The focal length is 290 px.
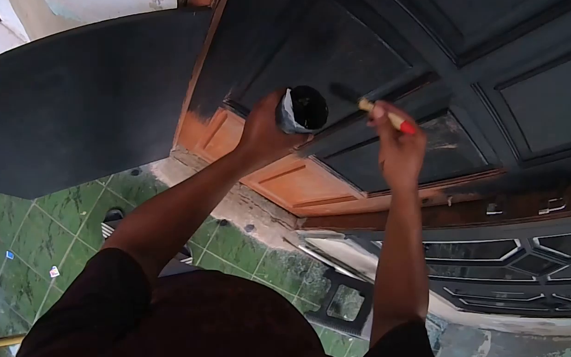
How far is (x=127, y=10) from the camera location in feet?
1.43

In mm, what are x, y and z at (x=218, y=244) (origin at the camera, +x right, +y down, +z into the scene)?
(-342, 350, 1436)

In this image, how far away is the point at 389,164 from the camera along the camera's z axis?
1.299 ft

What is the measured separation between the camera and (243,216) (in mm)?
1493

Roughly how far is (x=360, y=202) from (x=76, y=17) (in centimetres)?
112.0

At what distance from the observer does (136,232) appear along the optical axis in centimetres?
34.1

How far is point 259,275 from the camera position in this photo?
1.50m

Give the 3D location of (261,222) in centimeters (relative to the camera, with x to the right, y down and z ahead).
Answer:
(-12.6, 23.8, 152.2)

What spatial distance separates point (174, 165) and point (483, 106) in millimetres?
1324

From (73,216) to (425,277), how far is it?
57.29 inches

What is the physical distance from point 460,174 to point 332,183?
492 millimetres

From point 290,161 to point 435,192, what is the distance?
20.48 inches

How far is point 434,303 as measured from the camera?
2101 mm

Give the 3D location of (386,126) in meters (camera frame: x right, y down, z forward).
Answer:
(0.149, -0.074, 0.394)

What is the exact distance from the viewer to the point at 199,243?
136.5 cm

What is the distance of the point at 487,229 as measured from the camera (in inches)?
30.55

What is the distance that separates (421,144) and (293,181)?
2.763 ft

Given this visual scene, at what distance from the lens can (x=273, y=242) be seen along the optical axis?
1555 mm
